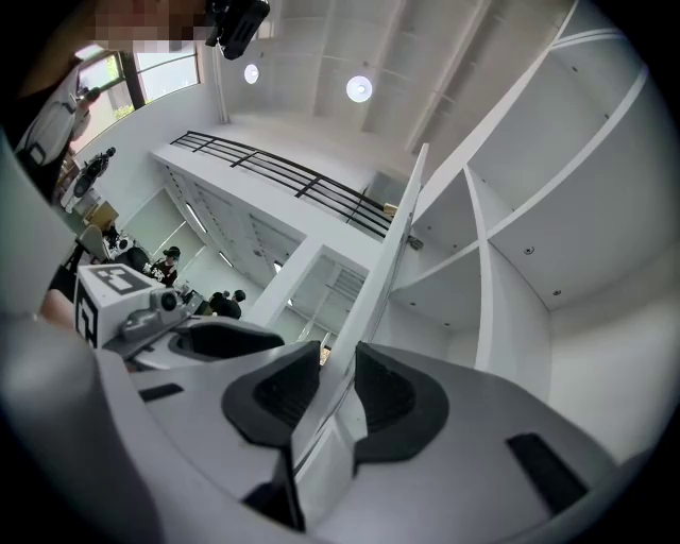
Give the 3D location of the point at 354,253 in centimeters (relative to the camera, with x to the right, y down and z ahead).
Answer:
(13.3, -15.0, 182.5)

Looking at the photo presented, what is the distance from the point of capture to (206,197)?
2.574 metres

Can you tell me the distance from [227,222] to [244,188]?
158.5 centimetres

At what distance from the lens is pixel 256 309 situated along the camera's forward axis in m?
1.325

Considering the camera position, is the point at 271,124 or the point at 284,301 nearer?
the point at 284,301

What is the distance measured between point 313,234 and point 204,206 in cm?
337.0

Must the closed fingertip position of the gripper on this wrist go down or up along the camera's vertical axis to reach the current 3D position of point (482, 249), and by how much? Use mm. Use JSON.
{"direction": "up", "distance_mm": 75}

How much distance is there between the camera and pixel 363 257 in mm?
1830

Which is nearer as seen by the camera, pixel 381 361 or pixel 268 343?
pixel 381 361

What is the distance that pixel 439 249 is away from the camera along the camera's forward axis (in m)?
0.551

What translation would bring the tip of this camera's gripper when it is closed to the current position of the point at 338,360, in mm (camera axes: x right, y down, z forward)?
(4, 17, 3)

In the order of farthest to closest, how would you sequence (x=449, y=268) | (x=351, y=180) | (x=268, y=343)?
(x=351, y=180), (x=449, y=268), (x=268, y=343)

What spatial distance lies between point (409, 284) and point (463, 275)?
0.117 metres

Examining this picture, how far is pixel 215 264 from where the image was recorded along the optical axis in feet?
17.261

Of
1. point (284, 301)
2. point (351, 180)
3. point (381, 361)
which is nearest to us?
point (381, 361)

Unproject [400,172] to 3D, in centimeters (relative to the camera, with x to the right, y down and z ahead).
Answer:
(120.4, -197.6, 299.3)

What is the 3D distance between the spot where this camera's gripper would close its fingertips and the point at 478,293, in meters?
0.303

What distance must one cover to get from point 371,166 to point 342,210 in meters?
1.545

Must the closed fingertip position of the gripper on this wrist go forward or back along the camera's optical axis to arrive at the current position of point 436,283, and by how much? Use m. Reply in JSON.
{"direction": "forward", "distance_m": 0.183}

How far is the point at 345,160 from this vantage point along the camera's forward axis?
3.057m

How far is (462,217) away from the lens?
438 mm

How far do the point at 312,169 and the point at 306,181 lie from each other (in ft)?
1.818

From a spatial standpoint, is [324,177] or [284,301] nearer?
[284,301]

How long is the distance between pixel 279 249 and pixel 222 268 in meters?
4.119

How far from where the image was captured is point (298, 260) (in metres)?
1.625

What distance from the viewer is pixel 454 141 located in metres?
2.533

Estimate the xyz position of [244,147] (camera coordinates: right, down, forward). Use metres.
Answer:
(-1.956, -2.387, 2.471)
